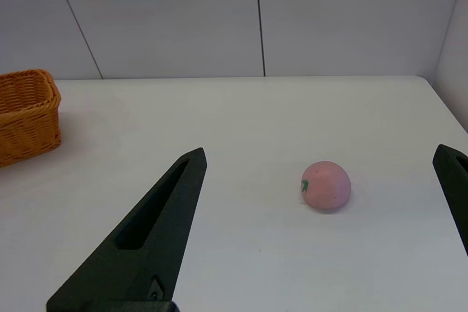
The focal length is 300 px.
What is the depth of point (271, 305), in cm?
31.8
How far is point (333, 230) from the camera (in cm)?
38.8
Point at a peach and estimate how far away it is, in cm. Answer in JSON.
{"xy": [326, 185], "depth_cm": 39.0}
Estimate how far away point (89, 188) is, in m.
0.458
